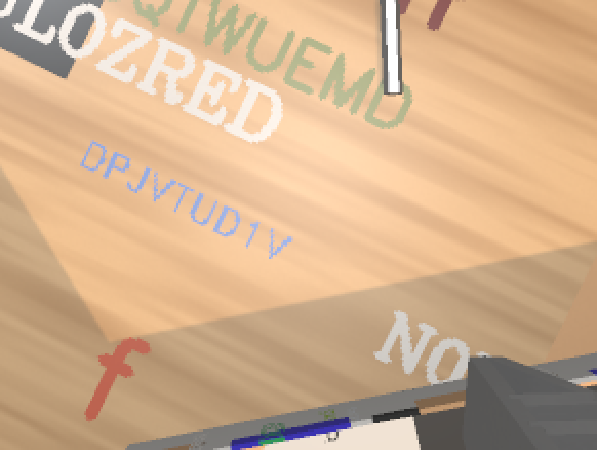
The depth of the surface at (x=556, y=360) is 208 mm.
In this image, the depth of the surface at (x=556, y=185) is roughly 209 mm.
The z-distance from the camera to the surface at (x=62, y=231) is 209 mm.
